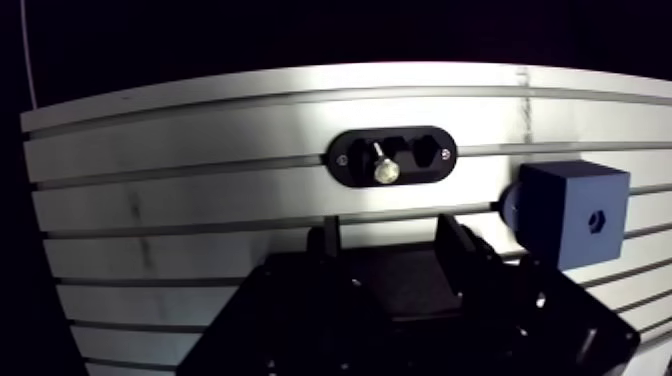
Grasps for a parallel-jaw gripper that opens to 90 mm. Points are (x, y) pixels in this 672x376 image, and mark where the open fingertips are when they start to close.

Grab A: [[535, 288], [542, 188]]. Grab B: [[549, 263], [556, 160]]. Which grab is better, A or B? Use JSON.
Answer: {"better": "B", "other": "finger_hits_object"}

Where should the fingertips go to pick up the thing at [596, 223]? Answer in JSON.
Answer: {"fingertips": [[555, 262], [558, 160]]}

